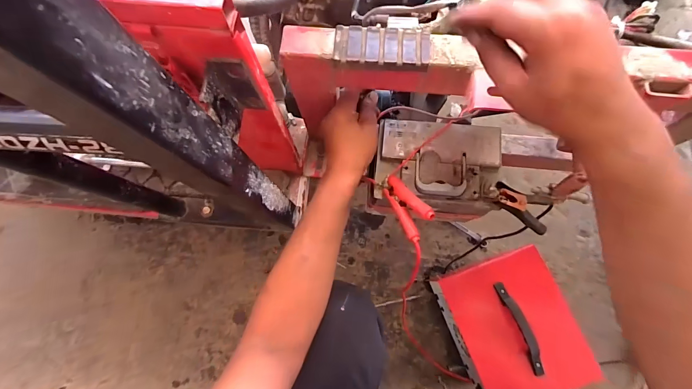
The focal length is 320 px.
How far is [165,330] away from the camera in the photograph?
2.711ft

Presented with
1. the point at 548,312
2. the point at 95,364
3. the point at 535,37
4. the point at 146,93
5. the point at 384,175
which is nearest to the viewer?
the point at 146,93

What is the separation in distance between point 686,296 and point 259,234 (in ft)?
2.651

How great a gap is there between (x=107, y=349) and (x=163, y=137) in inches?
36.11

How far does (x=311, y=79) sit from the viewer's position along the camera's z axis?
412 millimetres

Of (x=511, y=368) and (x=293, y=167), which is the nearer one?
(x=293, y=167)

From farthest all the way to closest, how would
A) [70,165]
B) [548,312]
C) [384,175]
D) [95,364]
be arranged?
[95,364] > [548,312] > [384,175] > [70,165]

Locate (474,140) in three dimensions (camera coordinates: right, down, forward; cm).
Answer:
(18.7, -7.9, 46.7)

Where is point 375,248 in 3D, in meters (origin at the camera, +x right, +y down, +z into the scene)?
(0.078, 0.144, 0.856)

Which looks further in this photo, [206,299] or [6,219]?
[6,219]

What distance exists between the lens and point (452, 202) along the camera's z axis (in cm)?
45.5

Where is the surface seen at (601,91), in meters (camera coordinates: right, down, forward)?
(0.181, -0.073, 0.227)

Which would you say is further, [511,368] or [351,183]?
[511,368]

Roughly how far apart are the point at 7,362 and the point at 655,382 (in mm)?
1319

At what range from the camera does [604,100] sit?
0.746ft

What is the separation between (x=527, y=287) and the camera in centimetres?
66.2

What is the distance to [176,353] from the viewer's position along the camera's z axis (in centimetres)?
81.6

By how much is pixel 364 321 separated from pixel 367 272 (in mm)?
360

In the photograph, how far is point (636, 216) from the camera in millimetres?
240

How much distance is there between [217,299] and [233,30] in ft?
2.467

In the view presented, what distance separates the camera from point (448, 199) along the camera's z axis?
17.93 inches

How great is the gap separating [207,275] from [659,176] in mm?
890

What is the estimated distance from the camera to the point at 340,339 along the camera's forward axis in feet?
1.484
